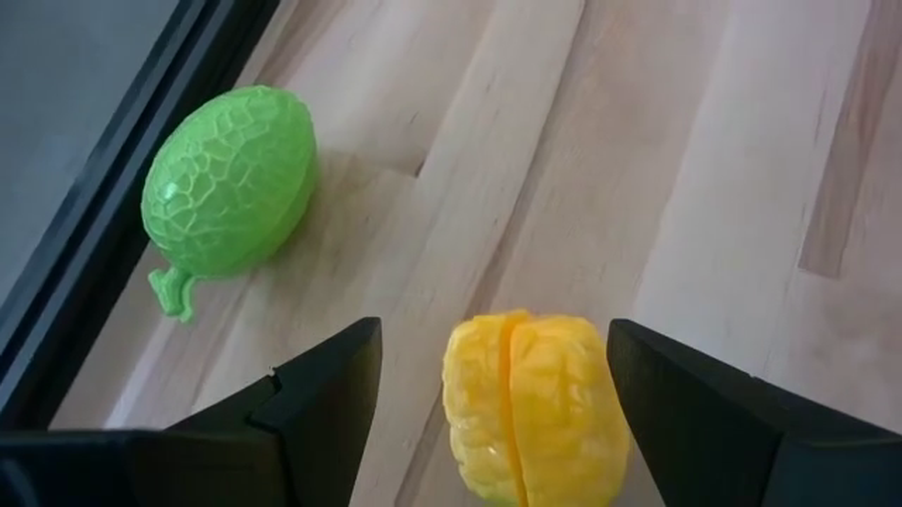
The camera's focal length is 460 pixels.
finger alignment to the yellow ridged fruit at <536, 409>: right by 1.0 cm; down by 1.7 cm
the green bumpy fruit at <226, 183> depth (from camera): 13.6 cm
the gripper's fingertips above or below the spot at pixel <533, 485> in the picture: above
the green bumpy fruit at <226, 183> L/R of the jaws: left
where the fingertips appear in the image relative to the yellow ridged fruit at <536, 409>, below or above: above
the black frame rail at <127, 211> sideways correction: left by 13.6 cm
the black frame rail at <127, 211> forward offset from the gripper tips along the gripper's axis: 7.2 cm
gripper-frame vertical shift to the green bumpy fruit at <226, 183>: up by 3.0 cm
